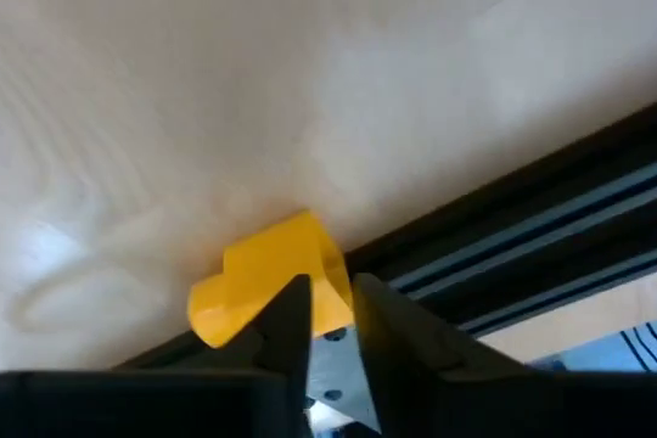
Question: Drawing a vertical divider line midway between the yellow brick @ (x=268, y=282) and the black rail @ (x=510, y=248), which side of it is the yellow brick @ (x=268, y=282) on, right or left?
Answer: left

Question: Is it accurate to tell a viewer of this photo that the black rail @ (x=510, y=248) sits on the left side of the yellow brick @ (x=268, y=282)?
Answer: no

